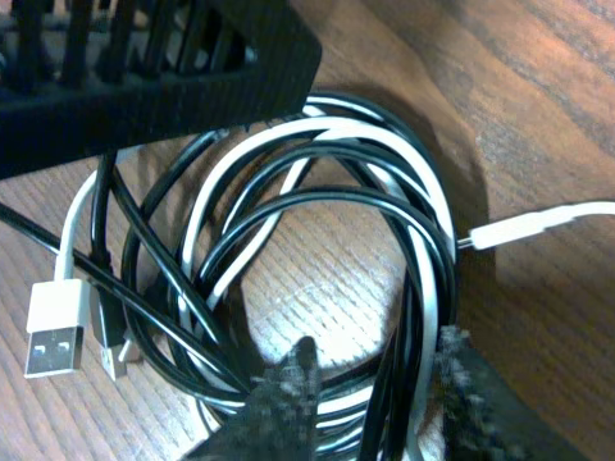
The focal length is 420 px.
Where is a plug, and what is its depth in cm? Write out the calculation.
Pixel: (63, 299)
Opposite edges: (59, 373), (63, 281)
Span in pixels = √((63 - 59)² + (373 - 281)²) = 92 px
Physical span ≈ 2.7 cm
Distance = focal length · physical span / span in pixels = 420 · 2.7 / 92 = 12.3 cm
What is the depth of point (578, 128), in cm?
10.9
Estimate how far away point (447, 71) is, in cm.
12.1
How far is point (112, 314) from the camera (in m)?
0.137
